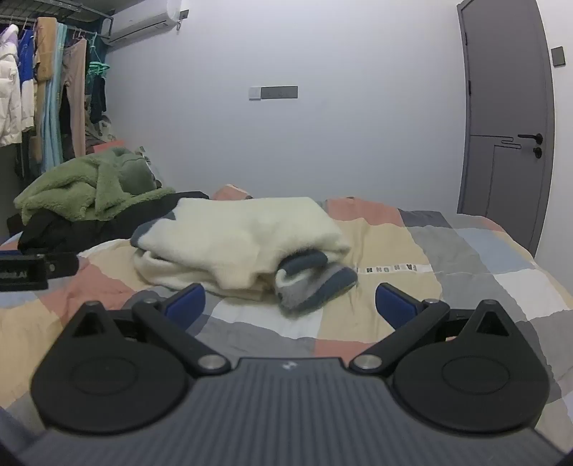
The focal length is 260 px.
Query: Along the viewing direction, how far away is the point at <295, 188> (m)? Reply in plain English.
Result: In camera coordinates, the point at <295, 188> has a depth of 1.8 m.
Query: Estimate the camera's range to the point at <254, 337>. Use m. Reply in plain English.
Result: The point at <254, 337> sits 0.3 m from the camera.
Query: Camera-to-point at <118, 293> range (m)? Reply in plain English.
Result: The point at <118, 293> has a depth from the camera of 0.4 m.
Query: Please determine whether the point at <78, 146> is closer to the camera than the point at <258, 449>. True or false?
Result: False.
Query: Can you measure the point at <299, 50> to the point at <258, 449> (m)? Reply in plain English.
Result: The distance of the point at <299, 50> from the point at <258, 449> is about 1.9 m.
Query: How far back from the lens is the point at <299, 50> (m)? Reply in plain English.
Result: Relative to the camera, the point at <299, 50> sits at a depth of 1.5 m.
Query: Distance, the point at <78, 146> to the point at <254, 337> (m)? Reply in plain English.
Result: The point at <254, 337> lies at a distance from the point at <78, 146> of about 1.7 m.
